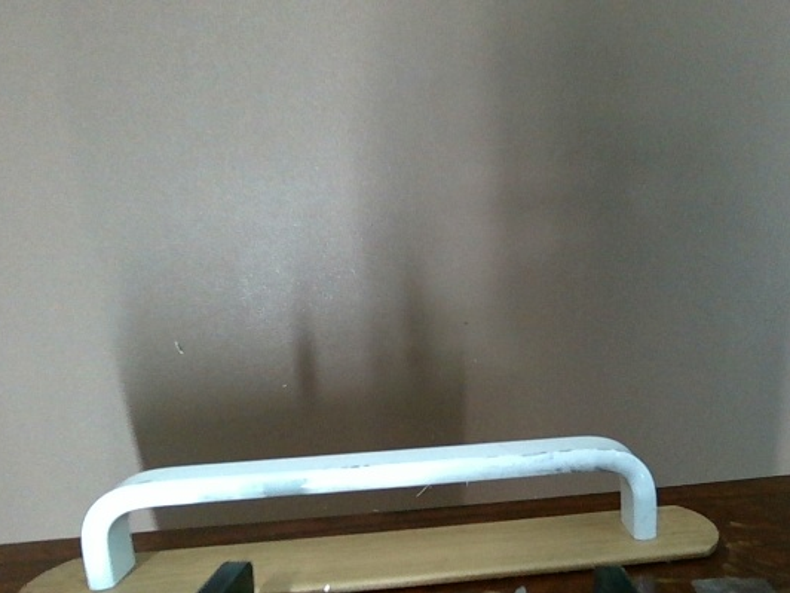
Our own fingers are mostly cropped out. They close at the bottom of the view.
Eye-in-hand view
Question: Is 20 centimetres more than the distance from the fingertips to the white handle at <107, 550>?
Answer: yep

